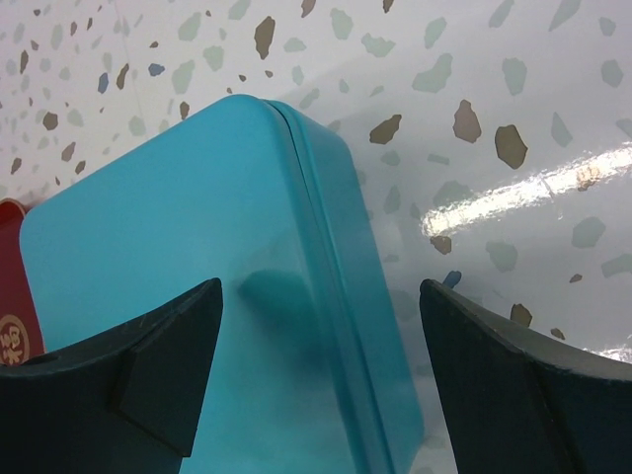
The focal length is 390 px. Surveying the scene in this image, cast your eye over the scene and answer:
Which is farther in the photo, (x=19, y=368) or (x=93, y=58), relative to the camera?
(x=93, y=58)

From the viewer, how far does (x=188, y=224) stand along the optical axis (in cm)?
16.4

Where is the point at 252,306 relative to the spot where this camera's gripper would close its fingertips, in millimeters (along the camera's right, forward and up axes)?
(-27, 3, -7)

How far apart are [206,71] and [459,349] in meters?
0.23

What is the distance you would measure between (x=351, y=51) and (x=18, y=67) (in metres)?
0.33

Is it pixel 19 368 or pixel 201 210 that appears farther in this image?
pixel 201 210

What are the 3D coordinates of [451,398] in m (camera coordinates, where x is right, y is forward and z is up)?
(0.038, 0.113, -0.046)

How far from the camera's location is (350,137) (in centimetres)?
21.0

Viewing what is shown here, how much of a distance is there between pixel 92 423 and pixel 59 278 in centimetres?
17.3

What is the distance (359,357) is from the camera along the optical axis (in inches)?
5.64

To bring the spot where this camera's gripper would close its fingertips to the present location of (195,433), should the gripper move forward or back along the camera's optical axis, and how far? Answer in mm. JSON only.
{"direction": "back", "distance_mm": 32}

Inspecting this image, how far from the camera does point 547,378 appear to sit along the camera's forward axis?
0.06 meters

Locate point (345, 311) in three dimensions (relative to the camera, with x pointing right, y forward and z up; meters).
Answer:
(0.008, 0.145, -0.026)

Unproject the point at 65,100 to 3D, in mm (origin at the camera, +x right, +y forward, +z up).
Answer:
(-213, 317, 118)

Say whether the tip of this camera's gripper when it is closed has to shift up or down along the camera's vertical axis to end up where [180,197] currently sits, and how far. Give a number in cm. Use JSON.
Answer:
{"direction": "up", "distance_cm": 3.8}

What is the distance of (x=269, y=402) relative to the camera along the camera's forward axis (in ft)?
0.49

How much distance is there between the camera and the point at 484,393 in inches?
3.54

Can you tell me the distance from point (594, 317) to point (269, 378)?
13.8 cm

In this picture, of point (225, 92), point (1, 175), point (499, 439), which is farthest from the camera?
point (1, 175)

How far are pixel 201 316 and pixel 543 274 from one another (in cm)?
14.5

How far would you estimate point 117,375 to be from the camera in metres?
0.07

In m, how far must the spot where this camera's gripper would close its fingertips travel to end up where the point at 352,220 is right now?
0.04

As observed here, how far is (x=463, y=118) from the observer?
0.18 meters

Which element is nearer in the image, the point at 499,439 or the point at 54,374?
the point at 54,374

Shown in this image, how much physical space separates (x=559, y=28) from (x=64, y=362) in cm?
21.4

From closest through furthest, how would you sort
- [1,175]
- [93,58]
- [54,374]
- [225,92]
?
[54,374] → [225,92] → [93,58] → [1,175]

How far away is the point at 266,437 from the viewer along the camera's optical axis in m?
0.15
